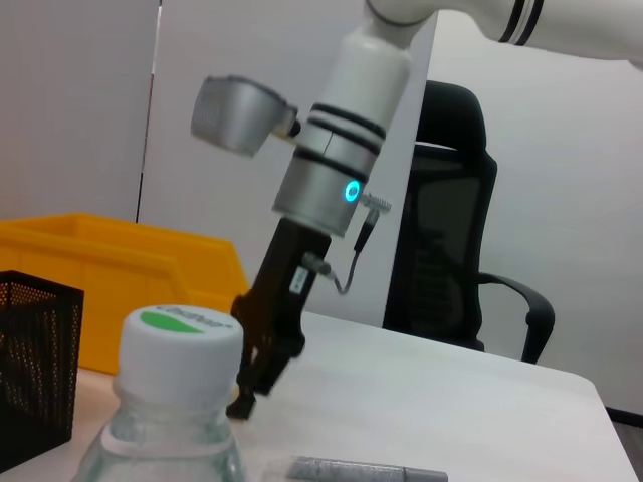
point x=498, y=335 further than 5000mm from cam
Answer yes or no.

No.

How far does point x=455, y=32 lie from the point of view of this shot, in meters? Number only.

2.357

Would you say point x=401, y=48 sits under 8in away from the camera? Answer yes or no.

No.

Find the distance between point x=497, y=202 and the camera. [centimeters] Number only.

243.6

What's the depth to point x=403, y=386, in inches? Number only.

25.1

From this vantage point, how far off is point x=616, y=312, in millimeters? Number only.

2453

